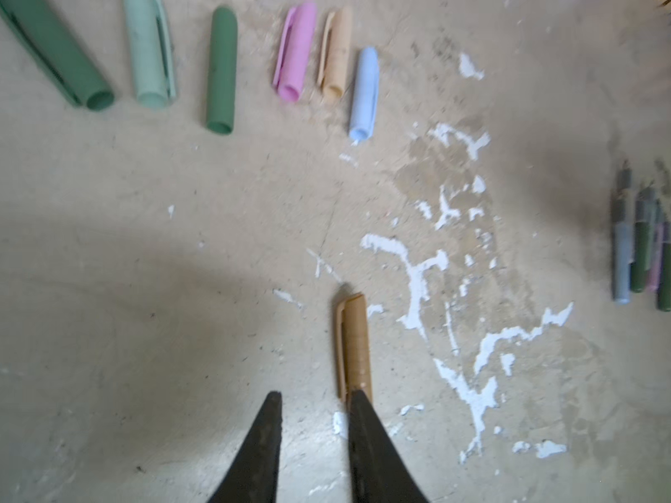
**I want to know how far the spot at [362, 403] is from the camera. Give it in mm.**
87 mm, roughly.

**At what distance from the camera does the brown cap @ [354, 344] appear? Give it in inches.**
That's 5.9 in.

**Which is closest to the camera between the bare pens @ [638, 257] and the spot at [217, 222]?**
The spot at [217, 222] is nearer.

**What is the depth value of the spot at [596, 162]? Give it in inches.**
Its depth is about 13.1 in.

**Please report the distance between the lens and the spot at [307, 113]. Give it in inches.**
Around 6.6 in.

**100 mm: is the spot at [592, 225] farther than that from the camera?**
Yes

